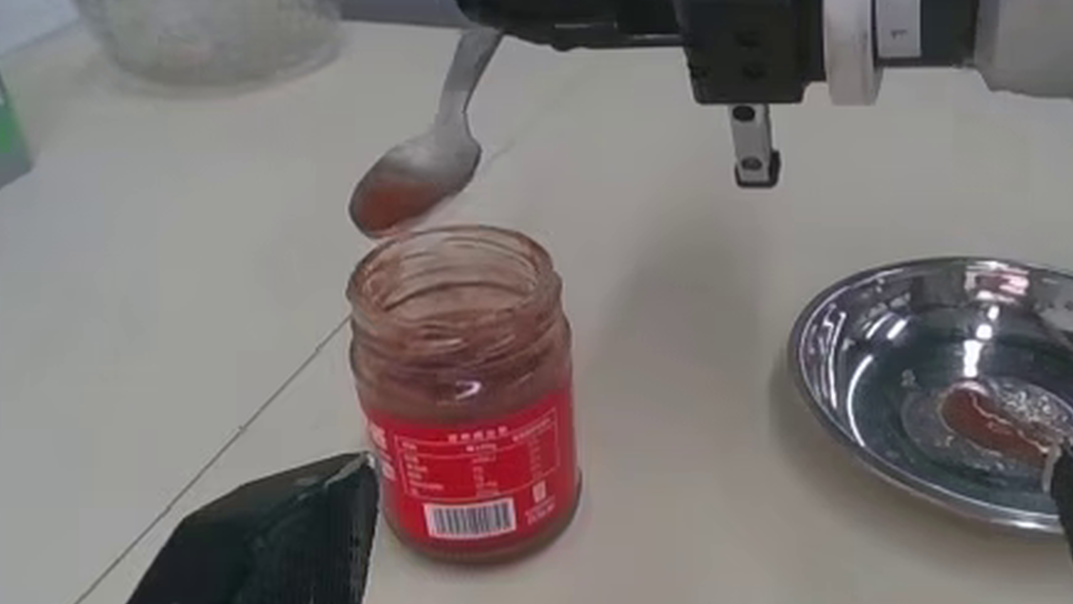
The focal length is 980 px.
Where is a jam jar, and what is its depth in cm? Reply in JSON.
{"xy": [501, 452], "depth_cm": 25.3}
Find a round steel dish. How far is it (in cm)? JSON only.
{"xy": [1071, 363], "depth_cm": 33.3}
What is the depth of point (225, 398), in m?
0.344
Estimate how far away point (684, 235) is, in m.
0.432
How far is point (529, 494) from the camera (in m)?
0.265
